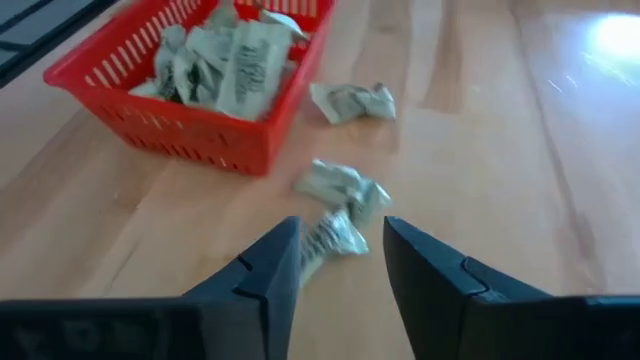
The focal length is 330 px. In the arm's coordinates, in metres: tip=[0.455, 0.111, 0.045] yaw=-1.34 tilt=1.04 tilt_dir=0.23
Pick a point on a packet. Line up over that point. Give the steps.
Packet: pixel (254, 65)
Where the gripper would land: (340, 292)
Gap right in the picture ≈ -0.043 m
Gap up in the picture ≈ 0.094 m
Picture right, in the arm's axes = (cos(yaw), sin(yaw)) = (cos(-1.34), sin(-1.34)) = (0.229, -0.973)
Picture up, in the arm's axes = (-sin(yaw), cos(yaw)) = (0.973, 0.229)
Move = gap right × picture right + gap up × picture up = -0.043 × (0.229, -0.973) + 0.094 × (0.973, 0.229) = (0.082, 0.063) m
Goal = tip + move = (0.455, 0.111) + (0.082, 0.063) = (0.537, 0.174) m
Distance to move = √(0.082² + 0.063²) = 0.103 m
Lined up before the move (within 0.02 m)? 0.103 ≥ 0.02, so no
